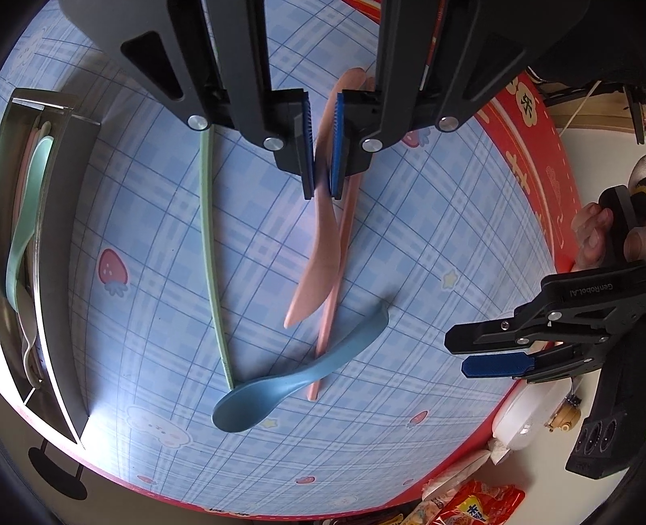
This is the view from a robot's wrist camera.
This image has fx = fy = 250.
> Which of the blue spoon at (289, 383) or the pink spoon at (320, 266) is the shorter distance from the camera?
pink spoon
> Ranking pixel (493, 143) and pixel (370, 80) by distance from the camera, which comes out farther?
pixel (493, 143)
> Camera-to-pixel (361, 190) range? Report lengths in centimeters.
14.2
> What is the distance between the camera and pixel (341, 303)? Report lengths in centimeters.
15.8
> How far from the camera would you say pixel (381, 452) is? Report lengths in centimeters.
23.5
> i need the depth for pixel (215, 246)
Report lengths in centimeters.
12.7
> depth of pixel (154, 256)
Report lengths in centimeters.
11.8
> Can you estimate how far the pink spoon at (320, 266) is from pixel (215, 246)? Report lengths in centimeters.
6.1
